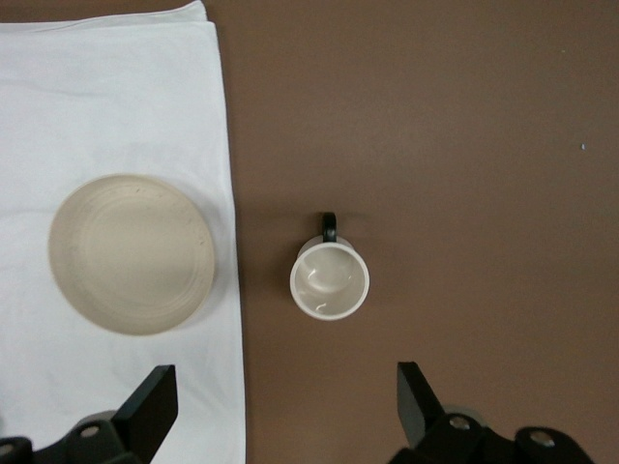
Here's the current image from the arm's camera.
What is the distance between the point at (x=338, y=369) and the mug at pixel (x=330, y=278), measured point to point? approx. 0.143 metres
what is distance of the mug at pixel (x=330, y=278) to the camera approx. 0.529 metres
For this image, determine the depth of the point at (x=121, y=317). approx. 0.528 metres
